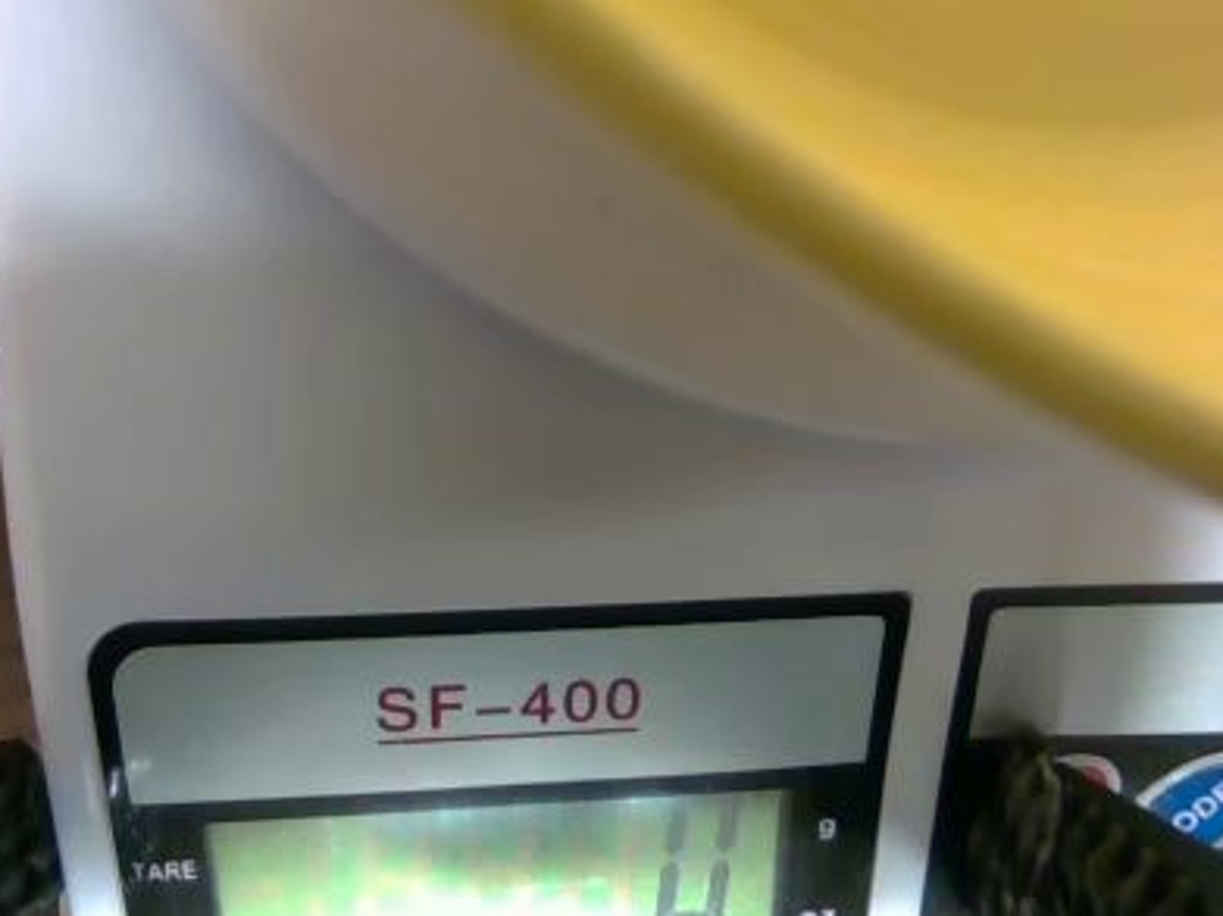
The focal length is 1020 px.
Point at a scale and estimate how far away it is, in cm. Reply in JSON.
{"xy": [502, 633], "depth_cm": 8.3}
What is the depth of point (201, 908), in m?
0.09
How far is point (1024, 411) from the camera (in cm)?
8.1
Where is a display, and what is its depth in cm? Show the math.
Pixel: (508, 880)
Endpoints: (217, 897), (775, 863)
Apparent size = √((775 - 217)² + (897 - 863)²) = 559 px
True size ≈ 5.0 cm
Depth = focal length × true size / apparent size = 1020 × 5.0 / 559 = 9.1 cm
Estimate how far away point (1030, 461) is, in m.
0.08
